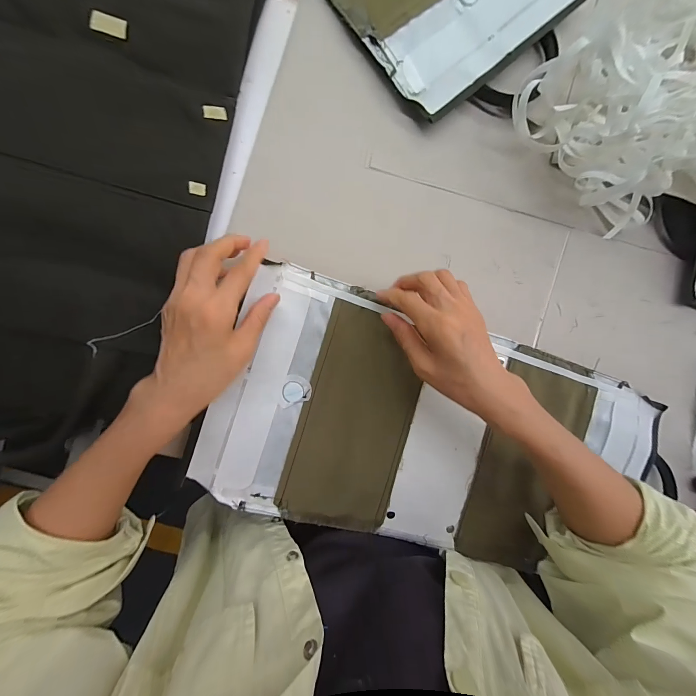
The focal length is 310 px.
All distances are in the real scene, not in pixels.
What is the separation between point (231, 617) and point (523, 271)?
419mm

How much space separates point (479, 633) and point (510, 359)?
0.836ft

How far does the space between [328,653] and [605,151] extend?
0.50m

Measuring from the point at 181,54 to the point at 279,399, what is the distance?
1.095 feet

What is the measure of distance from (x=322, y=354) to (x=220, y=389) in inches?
4.33

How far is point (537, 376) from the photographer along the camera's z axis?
36.3cm

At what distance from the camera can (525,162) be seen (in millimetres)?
342

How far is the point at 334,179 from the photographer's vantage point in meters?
0.33

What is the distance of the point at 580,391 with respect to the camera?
37.0 centimetres

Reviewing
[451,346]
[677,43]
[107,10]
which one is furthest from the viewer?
[677,43]

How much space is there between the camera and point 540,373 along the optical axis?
0.36m

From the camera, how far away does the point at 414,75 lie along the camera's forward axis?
0.32 metres

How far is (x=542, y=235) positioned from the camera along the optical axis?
14.13 inches

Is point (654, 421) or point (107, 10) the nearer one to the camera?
point (107, 10)

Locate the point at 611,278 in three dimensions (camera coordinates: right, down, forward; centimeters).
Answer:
(32.0, -8.4, 37.4)

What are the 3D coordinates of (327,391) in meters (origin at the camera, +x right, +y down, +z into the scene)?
(-0.022, 0.045, 0.321)

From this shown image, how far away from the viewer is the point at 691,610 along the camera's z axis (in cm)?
21.4

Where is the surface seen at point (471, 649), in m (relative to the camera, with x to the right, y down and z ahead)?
(0.084, 0.206, 0.211)

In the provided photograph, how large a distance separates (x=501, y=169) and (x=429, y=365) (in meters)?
0.25

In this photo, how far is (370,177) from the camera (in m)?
0.33

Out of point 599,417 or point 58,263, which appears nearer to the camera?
point 58,263

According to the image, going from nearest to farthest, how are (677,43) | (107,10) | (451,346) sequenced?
(451,346) < (107,10) < (677,43)

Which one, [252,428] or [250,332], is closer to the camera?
[250,332]
